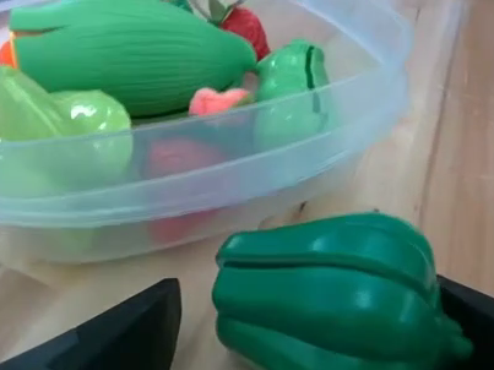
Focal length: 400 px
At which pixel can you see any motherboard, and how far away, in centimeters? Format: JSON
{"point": null, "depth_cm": null}

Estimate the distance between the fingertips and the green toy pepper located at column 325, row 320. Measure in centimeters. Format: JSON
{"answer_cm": 3.0}

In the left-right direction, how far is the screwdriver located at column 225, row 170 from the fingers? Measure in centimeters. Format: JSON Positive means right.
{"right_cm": null}

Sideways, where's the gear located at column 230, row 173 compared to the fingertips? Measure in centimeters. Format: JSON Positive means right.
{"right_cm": null}

